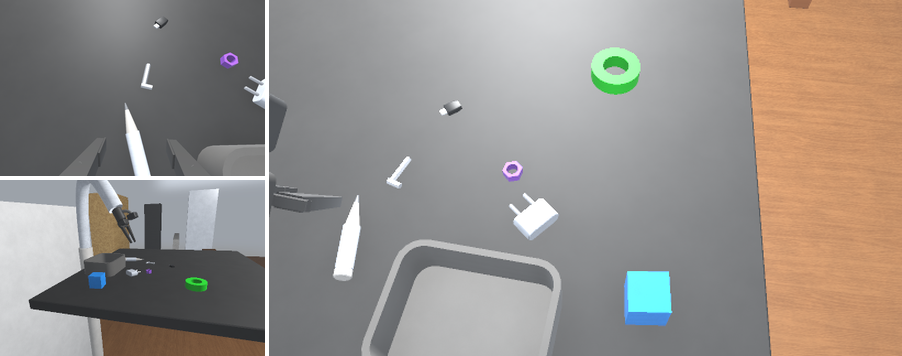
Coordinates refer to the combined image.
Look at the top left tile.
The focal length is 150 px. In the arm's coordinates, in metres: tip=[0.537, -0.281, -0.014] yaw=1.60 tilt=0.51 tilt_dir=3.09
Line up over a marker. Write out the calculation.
Marker: at (136, 152)
Spot straight below the gripper: (133, 142)
Offset right in the picture ≈ 0.004 m
Offset up in the picture ≈ -0.011 m
Picture right, in the arm's axes = (cos(yaw), sin(yaw)) = (cos(1.60), sin(1.60)) = (-0.029, 1.000)
Picture up, in the arm's axes = (-sin(yaw), cos(yaw)) = (-1.000, -0.029)
Move = offset right × picture right + offset up × picture up = 0.004 × (-0.029, 1.000) + (-0.011) × (-1.000, -0.029) = (0.011, 0.004) m
Goal = tip + move = (0.537, -0.281) + (0.011, 0.004) = (0.548, -0.277) m
Distance to move = √(0.011² + 0.004²) = 0.012 m
Lined up before moving (within 0.02 m)? 0.012 < 0.02, so yes
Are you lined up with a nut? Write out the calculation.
Nut: at (230, 58)
Spot straight below the gripper: (133, 142)
Offset right in the picture ≈ 0.144 m
Offset up in the picture ≈ 0.120 m
Picture right, in the arm's axes = (cos(yaw), sin(yaw)) = (cos(1.60), sin(1.60)) = (-0.029, 1.000)
Picture up, in the arm's axes = (-sin(yaw), cos(yaw)) = (-1.000, -0.029)
Move = offset right × picture right + offset up × picture up = 0.144 × (-0.029, 1.000) + 0.120 × (-1.000, -0.029) = (-0.124, 0.141) m
Goal = tip + move = (0.537, -0.281) + (-0.124, 0.141) = (0.413, -0.140) m
Distance to move = √((-0.124)² + 0.141²) = 0.188 m
Lined up (within 0.02 m)? 0.188 ≥ 0.02, so no
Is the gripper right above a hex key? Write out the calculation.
Hex key: at (145, 78)
Spot straight below the gripper: (133, 142)
Offset right in the picture ≈ 0.016 m
Offset up in the picture ≈ 0.083 m
Picture right, in the arm's axes = (cos(yaw), sin(yaw)) = (cos(1.60), sin(1.60)) = (-0.029, 1.000)
Picture up, in the arm's axes = (-sin(yaw), cos(yaw)) = (-1.000, -0.029)
Move = offset right × picture right + offset up × picture up = 0.016 × (-0.029, 1.000) + 0.083 × (-1.000, -0.029) = (-0.083, 0.014) m
Goal = tip + move = (0.537, -0.281) + (-0.083, 0.014) = (0.454, -0.267) m
Distance to move = √((-0.083)² + 0.014²) = 0.084 m
Lined up (within 0.02 m)? 0.084 ≥ 0.02, so no
